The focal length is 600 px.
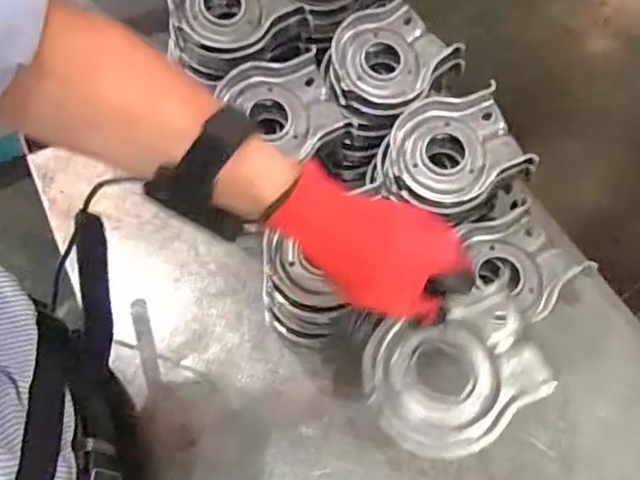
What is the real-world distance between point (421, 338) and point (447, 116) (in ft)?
0.813

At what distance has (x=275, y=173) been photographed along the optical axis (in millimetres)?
338

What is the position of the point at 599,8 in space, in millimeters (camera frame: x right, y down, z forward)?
(896, -742, 1925)

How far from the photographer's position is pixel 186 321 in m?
0.605

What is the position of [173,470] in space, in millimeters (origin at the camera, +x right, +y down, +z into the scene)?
(-135, 213, 549)

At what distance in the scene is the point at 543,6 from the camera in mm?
1992

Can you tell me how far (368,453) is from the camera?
1.790 ft

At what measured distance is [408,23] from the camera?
0.627 m

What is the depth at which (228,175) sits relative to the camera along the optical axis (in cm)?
34.1

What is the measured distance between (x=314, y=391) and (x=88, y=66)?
0.368 meters

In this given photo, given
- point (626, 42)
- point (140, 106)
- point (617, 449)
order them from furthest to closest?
point (626, 42)
point (617, 449)
point (140, 106)

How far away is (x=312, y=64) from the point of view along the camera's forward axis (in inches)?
23.01

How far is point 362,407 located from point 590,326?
9.76 inches

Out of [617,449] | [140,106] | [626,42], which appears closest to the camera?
[140,106]

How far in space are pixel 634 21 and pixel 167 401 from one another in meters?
2.002

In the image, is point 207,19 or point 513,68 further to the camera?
point 513,68

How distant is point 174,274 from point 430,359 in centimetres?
32.1

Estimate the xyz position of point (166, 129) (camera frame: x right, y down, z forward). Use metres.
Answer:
(-0.085, -0.061, 0.328)

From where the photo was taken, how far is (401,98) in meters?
0.592

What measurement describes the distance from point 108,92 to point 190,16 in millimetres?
300

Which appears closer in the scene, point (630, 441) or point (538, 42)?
point (630, 441)

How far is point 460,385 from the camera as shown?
408 mm
